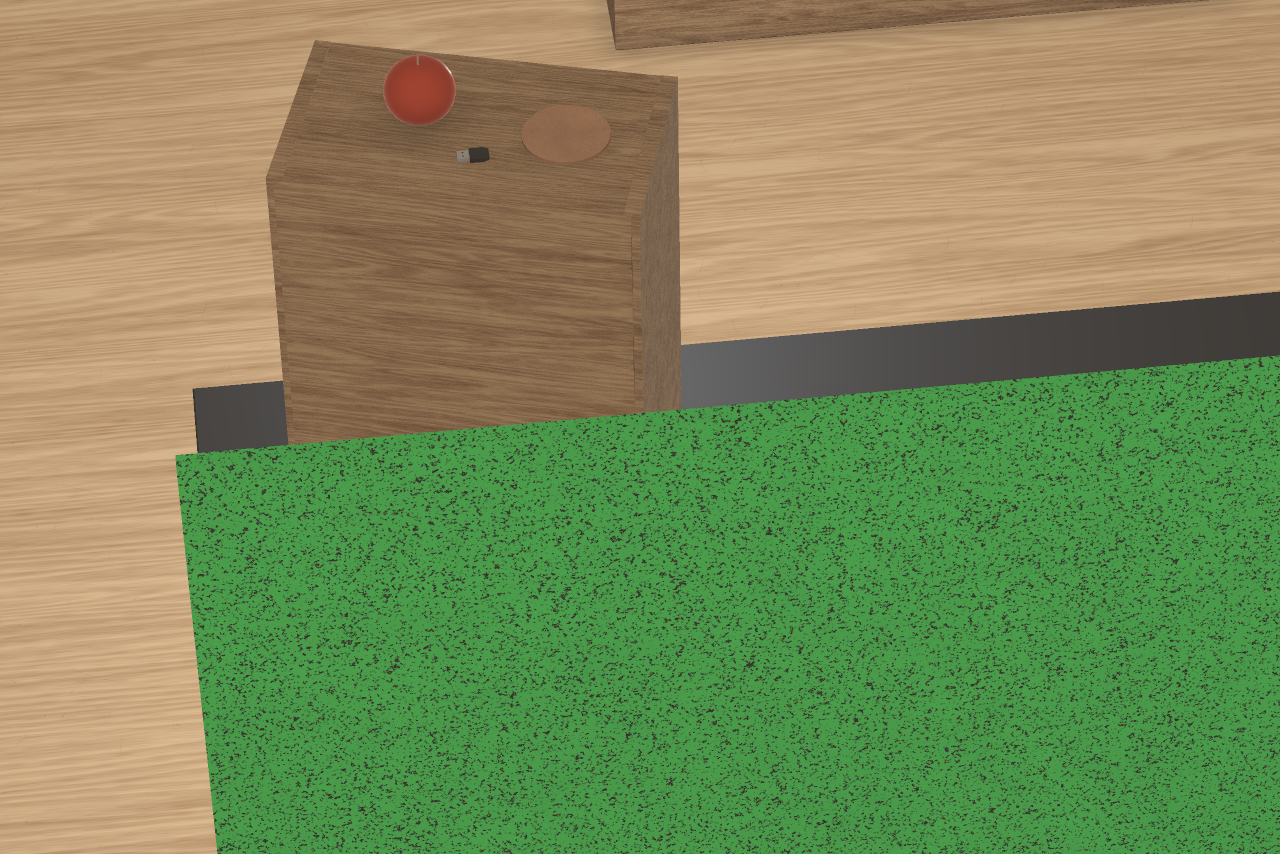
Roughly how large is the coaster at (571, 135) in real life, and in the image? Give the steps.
Real span ≈ 8.8 cm
Endpoints: (521, 135), (610, 135)
Span in pixels = 610 − 521 = 89 px
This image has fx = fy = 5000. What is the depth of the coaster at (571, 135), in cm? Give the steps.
Depth = focal length × real span / span in pixels = 5000 × 8.8 / 89 = 494.4 cm
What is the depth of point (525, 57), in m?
7.037
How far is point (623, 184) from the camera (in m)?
4.882
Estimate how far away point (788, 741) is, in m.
5.044
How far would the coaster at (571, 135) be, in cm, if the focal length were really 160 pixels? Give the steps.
Depth = focal length × real span / span in pixels = 160 × 8.8 / 89 = 15.8 cm
